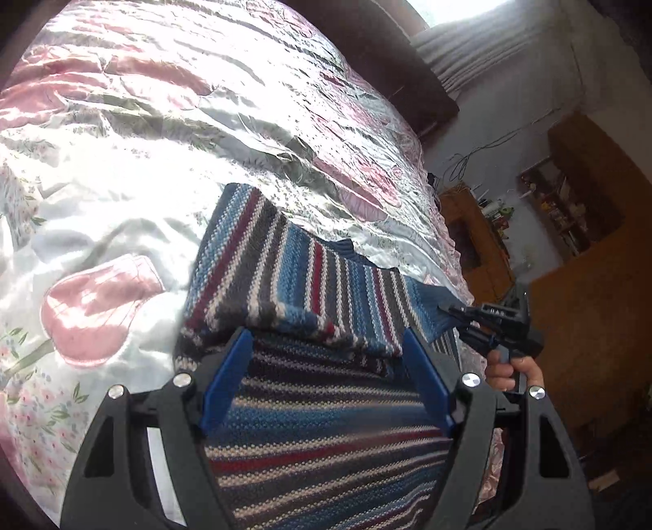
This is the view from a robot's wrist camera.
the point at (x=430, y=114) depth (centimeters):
149.6
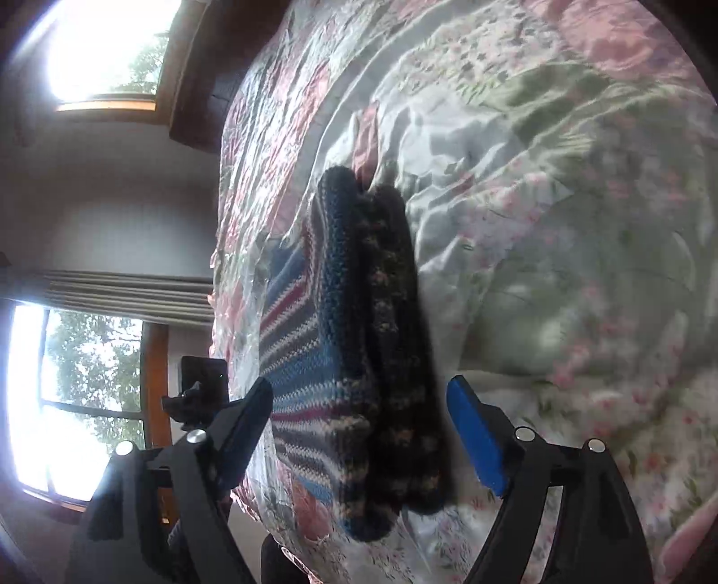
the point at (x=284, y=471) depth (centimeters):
38.9
